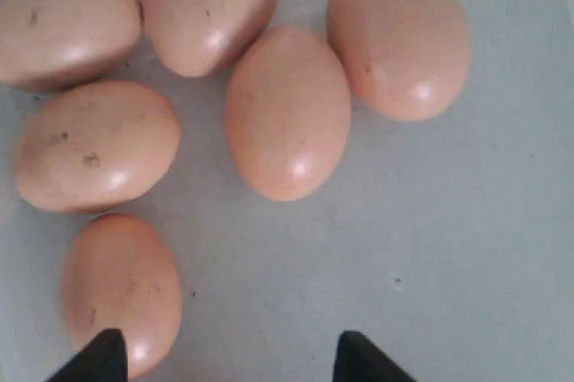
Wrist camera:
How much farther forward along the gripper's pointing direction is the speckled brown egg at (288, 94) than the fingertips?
63mm.
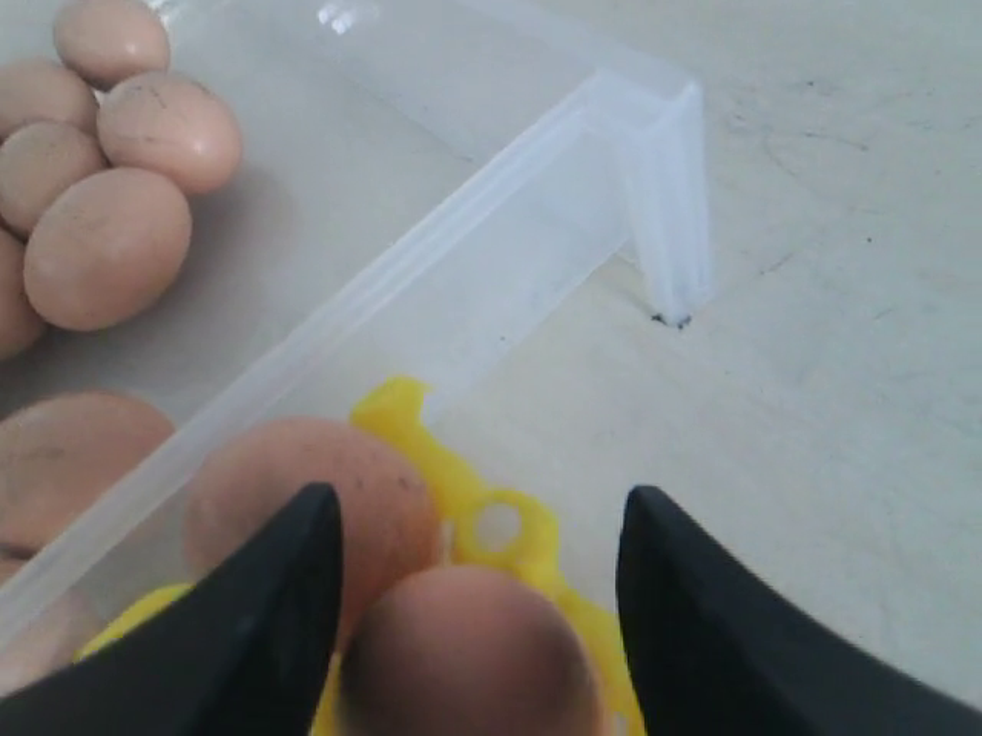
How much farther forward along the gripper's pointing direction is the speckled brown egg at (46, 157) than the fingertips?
172mm.
